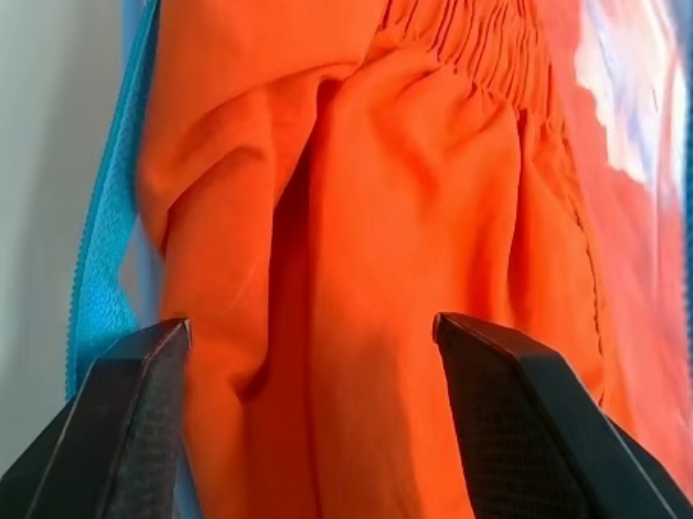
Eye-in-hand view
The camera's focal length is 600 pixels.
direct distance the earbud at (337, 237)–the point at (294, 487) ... Not in frame.
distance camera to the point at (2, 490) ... 6 cm.
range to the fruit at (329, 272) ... Not in the image.
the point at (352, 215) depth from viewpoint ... 12 cm.
